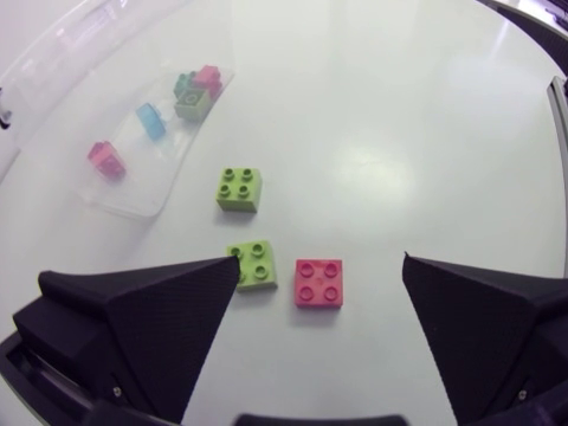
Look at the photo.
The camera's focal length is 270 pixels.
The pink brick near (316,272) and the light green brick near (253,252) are 4.5cm apart.
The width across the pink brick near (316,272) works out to 3.1cm.
